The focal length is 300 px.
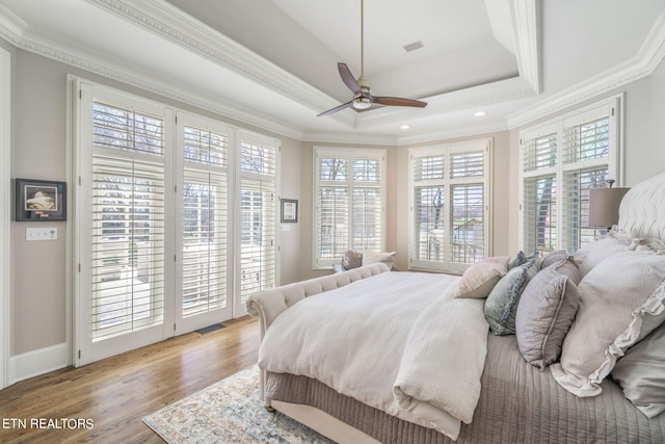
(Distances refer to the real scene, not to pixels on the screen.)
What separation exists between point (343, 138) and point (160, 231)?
317 cm

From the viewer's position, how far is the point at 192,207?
11.4ft

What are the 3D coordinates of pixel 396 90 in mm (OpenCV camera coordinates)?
(982, -2012, 4602)

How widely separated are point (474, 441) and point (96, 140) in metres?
3.51

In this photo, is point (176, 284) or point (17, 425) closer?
point (17, 425)

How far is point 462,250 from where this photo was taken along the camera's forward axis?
4.67 m

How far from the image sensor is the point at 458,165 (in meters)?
4.73

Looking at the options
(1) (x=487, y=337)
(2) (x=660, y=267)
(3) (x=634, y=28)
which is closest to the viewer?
(2) (x=660, y=267)

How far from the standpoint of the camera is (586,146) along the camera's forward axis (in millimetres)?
3250

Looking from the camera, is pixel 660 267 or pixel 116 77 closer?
pixel 660 267

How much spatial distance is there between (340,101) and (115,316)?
3.83 metres

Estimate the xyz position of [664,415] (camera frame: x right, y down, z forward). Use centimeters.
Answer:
(111, 65, 100)

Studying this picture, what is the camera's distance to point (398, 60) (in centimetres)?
437

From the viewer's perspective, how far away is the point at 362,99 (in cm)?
260

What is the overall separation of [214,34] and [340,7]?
152 centimetres

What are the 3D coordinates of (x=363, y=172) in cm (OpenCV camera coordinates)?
(53, -86, 518)

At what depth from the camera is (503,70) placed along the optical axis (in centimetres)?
378

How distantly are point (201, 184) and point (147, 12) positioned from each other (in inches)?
67.5

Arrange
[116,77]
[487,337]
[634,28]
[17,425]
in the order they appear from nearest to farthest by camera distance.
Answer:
[487,337]
[17,425]
[634,28]
[116,77]

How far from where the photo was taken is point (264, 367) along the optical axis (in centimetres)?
186

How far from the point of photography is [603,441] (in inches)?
40.4

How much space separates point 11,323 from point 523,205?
549cm
